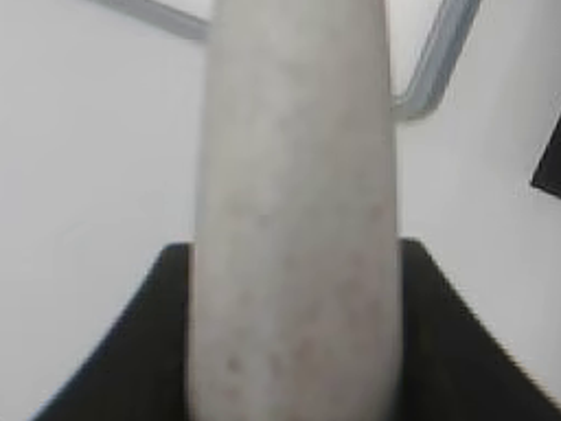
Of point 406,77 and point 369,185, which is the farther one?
point 406,77

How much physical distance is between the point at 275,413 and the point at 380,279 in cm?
1.4

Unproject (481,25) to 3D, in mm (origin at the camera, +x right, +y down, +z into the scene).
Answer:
(63, -58, 334)

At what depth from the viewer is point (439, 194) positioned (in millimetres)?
346

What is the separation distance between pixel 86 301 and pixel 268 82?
1.011ft

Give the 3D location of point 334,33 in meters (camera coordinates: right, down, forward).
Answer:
(0.005, -0.015, 0.090)

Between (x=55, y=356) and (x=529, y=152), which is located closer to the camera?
(x=529, y=152)

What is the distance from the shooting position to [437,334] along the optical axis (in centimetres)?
9.6

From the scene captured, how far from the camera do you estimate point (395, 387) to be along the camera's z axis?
92 mm

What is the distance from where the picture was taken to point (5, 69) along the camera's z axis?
14.96 inches

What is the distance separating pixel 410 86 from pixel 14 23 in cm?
14.3

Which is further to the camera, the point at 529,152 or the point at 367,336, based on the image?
the point at 529,152

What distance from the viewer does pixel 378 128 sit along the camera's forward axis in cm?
9.1

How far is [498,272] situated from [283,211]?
0.268 metres

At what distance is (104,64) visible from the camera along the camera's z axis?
0.370m

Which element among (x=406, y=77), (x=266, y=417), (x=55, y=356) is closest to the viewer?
(x=266, y=417)

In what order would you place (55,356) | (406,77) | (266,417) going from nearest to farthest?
(266,417) < (406,77) < (55,356)

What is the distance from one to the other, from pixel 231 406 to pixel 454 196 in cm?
26.5

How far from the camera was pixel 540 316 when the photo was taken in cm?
34.4

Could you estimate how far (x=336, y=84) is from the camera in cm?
8.9

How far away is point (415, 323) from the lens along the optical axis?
9.8 cm

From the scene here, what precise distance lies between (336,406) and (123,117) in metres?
0.295

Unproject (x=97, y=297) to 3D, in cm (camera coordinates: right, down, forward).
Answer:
(-6.4, 3.0, 38.5)
